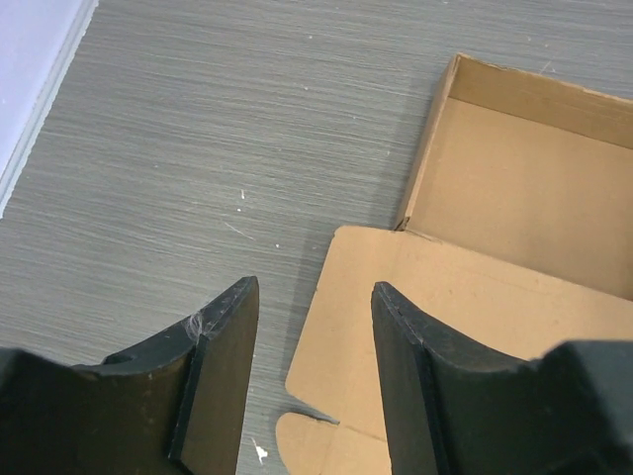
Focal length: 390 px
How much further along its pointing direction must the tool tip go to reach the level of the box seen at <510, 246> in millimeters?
158 millimeters
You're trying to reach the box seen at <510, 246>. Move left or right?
Right
